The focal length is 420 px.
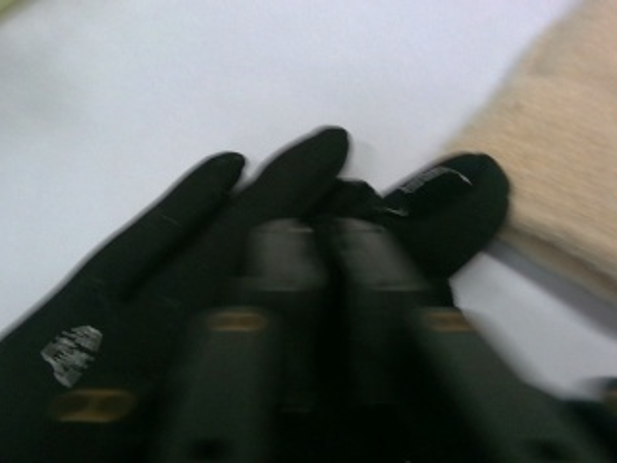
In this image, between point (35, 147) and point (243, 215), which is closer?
point (243, 215)

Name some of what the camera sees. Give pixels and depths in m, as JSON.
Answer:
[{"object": "beige knit", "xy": [596, 193], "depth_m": 0.115}]

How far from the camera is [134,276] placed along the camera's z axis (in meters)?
0.104

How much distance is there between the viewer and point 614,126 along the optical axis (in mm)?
125

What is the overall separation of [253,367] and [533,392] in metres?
0.037

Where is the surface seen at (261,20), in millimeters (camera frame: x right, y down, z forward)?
(-23, -100, 196)

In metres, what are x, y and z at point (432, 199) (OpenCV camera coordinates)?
(0.029, -0.008, 0.101)

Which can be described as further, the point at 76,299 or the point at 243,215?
the point at 243,215

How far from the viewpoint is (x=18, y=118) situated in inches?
7.11

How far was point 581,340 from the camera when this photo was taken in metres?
0.118

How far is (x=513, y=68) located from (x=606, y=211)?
3.09 inches

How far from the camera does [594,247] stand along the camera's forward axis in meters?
0.109

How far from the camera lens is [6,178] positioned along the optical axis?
6.50 inches

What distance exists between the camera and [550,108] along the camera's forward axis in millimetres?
131

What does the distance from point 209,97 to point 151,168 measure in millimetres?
41

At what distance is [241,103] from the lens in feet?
0.566

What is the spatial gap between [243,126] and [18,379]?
0.115 m

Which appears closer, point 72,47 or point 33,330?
point 33,330
